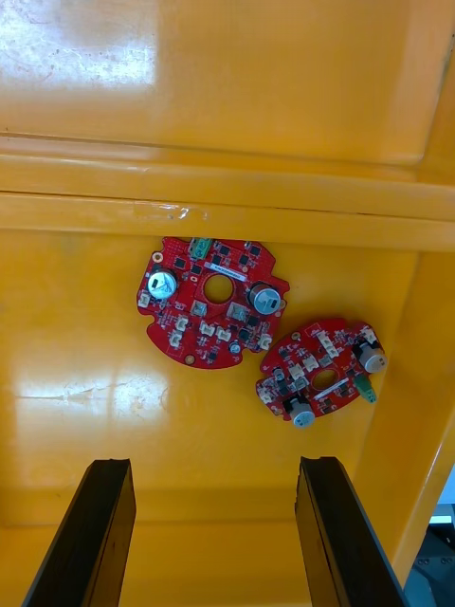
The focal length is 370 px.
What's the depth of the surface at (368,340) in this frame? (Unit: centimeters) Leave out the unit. 24.9
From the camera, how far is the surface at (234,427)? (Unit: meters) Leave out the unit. 0.284
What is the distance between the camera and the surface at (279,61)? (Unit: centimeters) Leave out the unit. 19.4
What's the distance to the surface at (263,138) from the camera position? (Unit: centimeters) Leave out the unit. 20.8
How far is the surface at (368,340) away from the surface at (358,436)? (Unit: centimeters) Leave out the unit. 9.8
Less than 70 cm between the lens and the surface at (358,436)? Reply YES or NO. YES.
